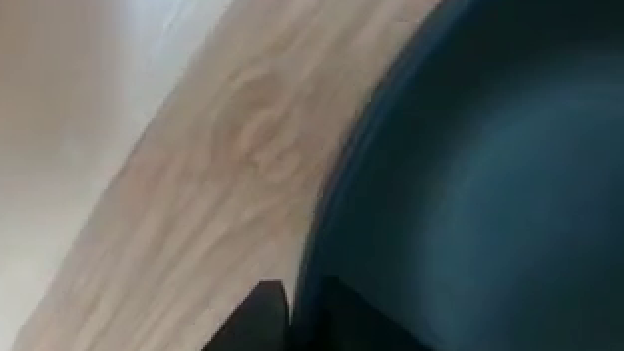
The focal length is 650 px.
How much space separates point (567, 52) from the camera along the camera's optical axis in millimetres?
127

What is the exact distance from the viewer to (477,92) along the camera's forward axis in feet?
0.418

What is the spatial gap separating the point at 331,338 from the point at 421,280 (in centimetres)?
5.1

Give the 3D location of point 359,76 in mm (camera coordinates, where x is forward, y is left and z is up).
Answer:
(157, -11, 23)

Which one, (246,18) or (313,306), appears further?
(246,18)

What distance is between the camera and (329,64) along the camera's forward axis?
15.5 cm

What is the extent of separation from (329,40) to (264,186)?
0.038m

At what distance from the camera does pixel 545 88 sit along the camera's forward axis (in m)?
0.130

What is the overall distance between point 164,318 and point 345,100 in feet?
0.239

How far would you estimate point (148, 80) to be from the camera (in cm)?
15.1

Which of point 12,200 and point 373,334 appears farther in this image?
point 12,200

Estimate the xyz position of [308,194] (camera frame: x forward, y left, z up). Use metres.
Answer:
(0.162, 0.002, -0.005)

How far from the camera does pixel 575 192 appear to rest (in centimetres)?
13.8

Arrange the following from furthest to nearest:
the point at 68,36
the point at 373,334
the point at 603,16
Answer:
the point at 68,36 > the point at 603,16 > the point at 373,334

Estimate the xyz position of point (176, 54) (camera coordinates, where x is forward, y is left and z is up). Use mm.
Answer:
(151, 32, 28)

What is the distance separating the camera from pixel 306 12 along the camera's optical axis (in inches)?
5.98

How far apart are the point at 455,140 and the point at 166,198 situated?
2.80 inches

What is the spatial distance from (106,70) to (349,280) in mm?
76

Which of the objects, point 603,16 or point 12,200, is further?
point 12,200

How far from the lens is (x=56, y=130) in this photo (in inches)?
5.97

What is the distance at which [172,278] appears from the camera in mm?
164

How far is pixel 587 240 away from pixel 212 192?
8.4 centimetres

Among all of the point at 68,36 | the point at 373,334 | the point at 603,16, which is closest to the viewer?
the point at 373,334
